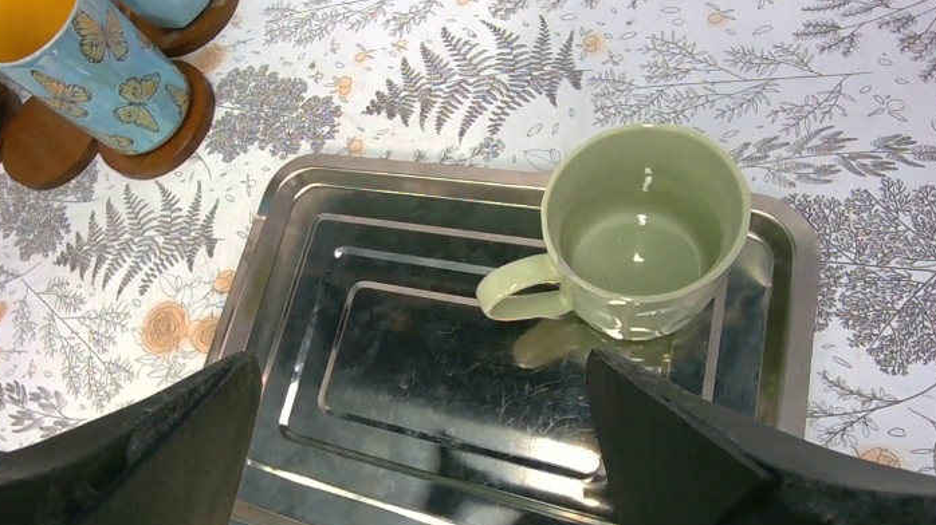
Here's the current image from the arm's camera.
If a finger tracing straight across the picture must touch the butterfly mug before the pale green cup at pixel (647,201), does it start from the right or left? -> Left
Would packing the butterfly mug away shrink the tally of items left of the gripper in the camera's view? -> Yes
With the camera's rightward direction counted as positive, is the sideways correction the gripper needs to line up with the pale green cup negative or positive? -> Positive
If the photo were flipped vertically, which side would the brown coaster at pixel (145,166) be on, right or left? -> Left
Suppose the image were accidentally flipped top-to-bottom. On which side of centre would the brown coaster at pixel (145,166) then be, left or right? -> Left
